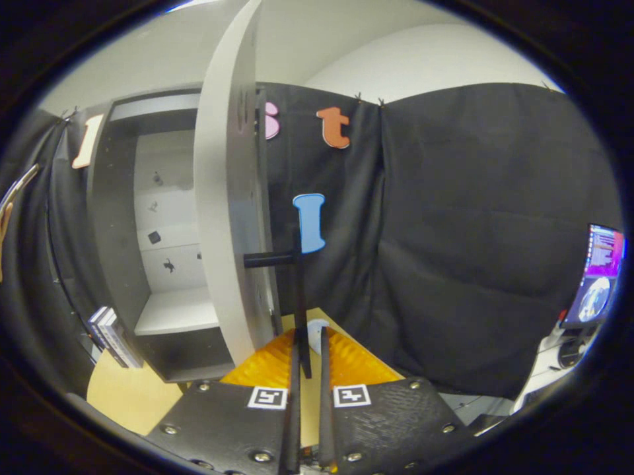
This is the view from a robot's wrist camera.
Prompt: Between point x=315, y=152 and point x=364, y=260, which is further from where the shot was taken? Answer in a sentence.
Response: The more distant is point x=364, y=260.

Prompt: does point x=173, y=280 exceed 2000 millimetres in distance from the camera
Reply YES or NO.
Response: NO

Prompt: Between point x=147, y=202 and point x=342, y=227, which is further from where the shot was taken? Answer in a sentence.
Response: Point x=342, y=227 lies farther out.

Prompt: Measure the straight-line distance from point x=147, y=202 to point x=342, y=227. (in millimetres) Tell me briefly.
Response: Straight line: 856 millimetres.

